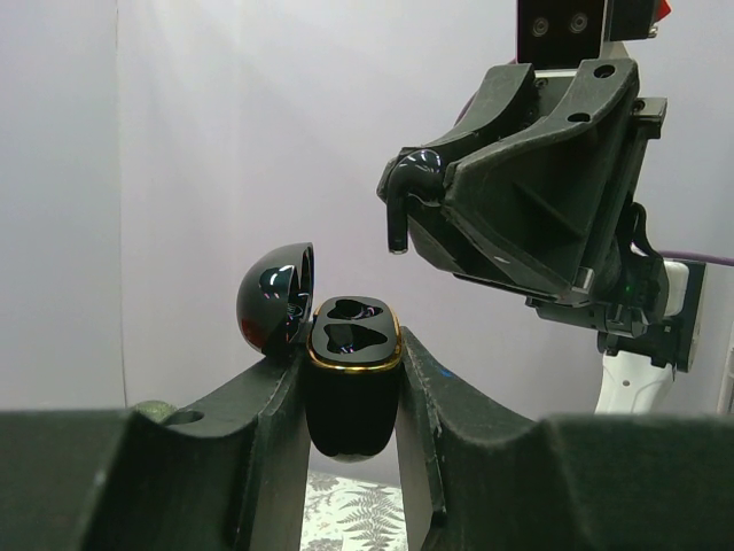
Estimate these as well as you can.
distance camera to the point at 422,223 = 16cm
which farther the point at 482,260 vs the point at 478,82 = the point at 478,82
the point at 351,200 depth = 74cm
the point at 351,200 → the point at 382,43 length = 24cm
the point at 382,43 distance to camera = 69cm
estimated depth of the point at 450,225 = 17cm
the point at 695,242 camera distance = 63cm
